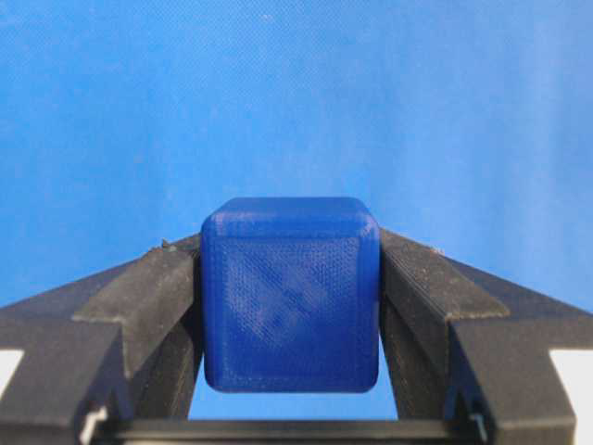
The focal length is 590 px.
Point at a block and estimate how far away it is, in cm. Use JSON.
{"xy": [290, 295], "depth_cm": 12.2}
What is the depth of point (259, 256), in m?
0.122
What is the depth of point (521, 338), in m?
0.089
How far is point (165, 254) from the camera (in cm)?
13.3
